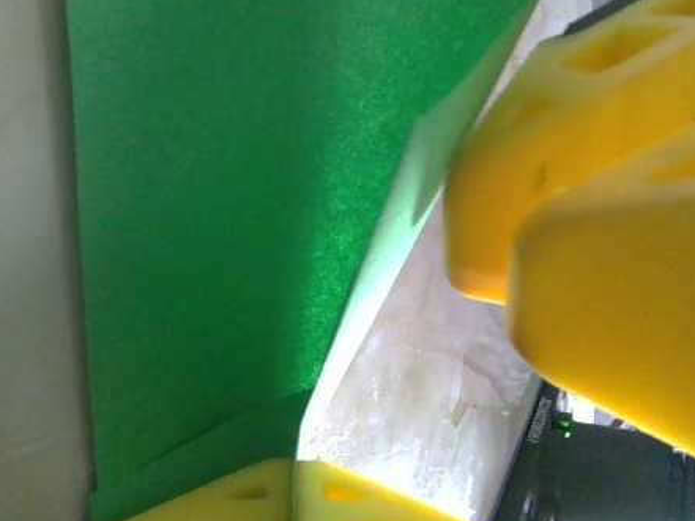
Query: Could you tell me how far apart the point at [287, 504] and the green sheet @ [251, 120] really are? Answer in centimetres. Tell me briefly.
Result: Taking depth into account, the point at [287, 504] and the green sheet @ [251, 120] are 5.1 centimetres apart.
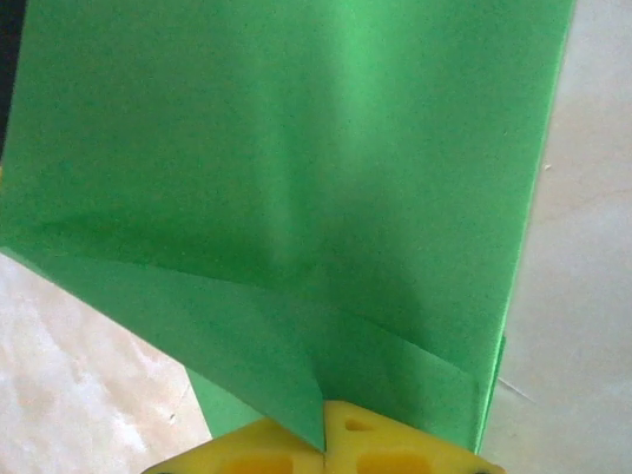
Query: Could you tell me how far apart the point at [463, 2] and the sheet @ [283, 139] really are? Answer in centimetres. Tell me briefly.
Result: Taking depth into account, the point at [463, 2] and the sheet @ [283, 139] are 4.0 centimetres apart.
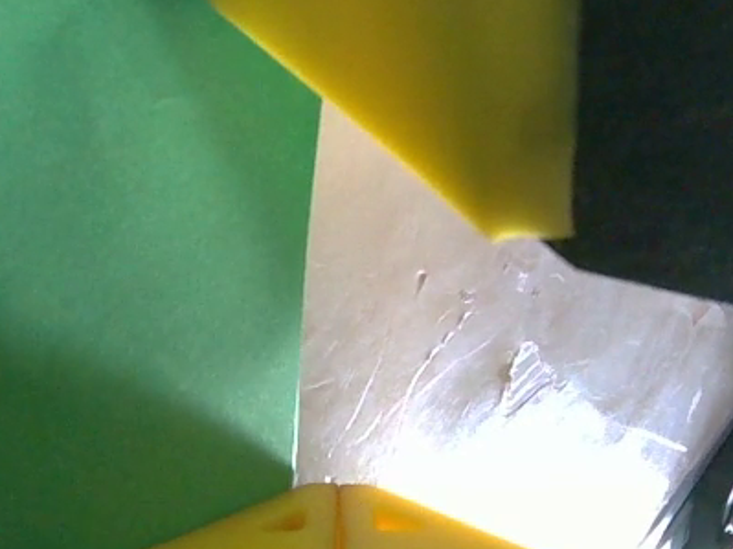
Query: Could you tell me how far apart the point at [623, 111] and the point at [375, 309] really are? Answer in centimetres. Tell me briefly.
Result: Taking depth into account, the point at [623, 111] and the point at [375, 309] are 5.9 centimetres apart.
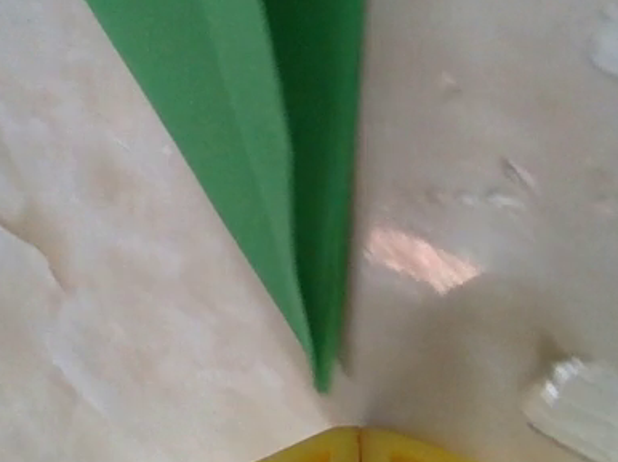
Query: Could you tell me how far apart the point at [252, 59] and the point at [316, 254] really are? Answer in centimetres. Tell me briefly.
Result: Taking depth into account, the point at [252, 59] and the point at [316, 254] are 2.9 centimetres apart.
